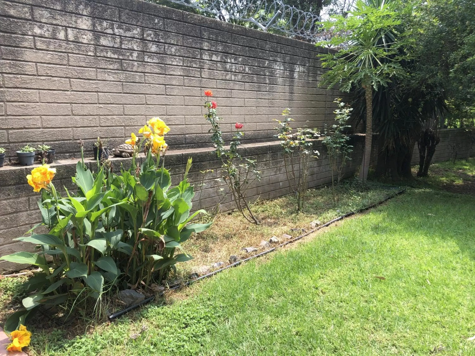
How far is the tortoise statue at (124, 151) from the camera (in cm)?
372.5
